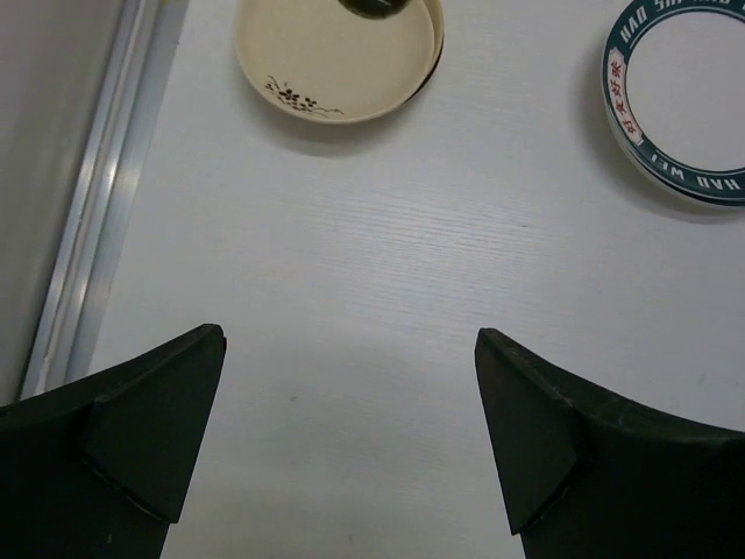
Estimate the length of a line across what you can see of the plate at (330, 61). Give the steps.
Actual span ≈ 14.4 cm
Opposite edges: (239, 61), (435, 61)
Span in pixels = 435 − 239 = 196 px
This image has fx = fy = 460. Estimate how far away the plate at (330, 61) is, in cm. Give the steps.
Depth = focal length × actual span ÷ span in pixels = 460 × 14.4 ÷ 196 = 33.8 cm
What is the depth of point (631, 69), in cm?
36.4
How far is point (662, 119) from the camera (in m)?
0.359
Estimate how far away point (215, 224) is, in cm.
34.6
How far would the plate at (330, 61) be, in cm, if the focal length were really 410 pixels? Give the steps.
Depth = focal length × actual span ÷ span in pixels = 410 × 14.4 ÷ 196 = 30.1 cm
